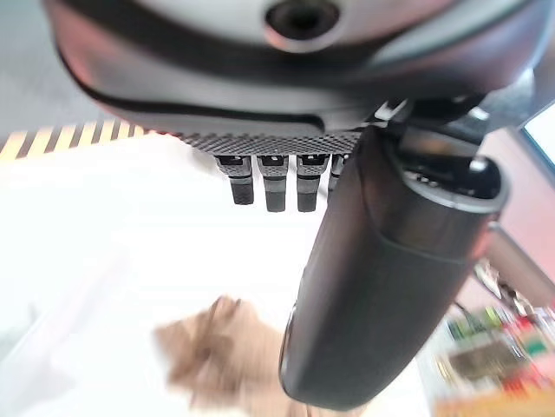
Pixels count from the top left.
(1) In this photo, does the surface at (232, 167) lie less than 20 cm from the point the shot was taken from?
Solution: Yes.
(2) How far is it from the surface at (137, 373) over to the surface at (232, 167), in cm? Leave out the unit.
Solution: 17.6
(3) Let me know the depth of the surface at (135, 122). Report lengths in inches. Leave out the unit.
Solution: 2.6
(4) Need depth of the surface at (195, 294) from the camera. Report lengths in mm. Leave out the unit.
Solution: 264
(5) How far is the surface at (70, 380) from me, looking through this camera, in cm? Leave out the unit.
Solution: 17.5
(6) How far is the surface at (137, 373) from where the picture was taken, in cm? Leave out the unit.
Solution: 19.7
